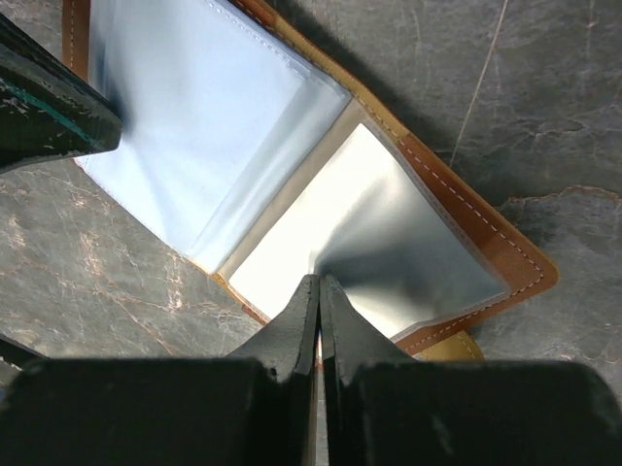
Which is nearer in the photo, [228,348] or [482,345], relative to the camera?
[482,345]

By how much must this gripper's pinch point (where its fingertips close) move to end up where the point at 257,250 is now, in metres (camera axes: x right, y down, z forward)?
(-0.023, -0.011, 0.004)

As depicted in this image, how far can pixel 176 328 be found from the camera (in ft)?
0.69

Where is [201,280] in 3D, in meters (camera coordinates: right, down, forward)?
(-0.047, 0.020, 0.183)

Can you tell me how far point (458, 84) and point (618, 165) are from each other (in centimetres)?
4.4

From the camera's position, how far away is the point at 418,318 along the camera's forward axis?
0.14 m

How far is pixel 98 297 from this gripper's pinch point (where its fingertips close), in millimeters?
137

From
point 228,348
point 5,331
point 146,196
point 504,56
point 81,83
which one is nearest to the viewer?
point 504,56

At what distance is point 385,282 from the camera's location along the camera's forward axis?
0.14 m

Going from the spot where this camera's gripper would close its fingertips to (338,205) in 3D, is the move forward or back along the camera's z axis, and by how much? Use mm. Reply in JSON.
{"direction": "back", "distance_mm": 19}

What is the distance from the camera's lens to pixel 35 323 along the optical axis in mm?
269

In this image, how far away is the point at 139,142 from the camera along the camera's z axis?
0.14 metres

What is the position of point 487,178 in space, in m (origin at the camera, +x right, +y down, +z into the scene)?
(0.048, -0.015, 0.113)

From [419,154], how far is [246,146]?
0.171ft

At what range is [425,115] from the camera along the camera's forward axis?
111 millimetres

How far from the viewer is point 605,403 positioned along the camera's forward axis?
1.23 inches

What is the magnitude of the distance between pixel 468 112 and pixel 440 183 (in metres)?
0.02

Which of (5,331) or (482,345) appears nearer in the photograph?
(482,345)

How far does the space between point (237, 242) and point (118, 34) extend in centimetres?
7.5

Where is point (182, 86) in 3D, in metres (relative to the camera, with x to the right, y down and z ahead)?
(-0.039, -0.044, 0.128)

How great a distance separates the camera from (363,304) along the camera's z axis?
0.15 m

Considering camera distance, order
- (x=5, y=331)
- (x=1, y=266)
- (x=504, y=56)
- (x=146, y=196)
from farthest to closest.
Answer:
(x=5, y=331) → (x=1, y=266) → (x=146, y=196) → (x=504, y=56)

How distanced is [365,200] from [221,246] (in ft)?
0.20

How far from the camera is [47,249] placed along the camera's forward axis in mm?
217

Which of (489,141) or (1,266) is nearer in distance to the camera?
(489,141)

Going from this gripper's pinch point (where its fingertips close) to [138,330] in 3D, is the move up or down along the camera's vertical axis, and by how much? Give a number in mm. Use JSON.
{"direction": "down", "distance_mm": 34}

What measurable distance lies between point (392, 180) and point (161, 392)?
0.10m
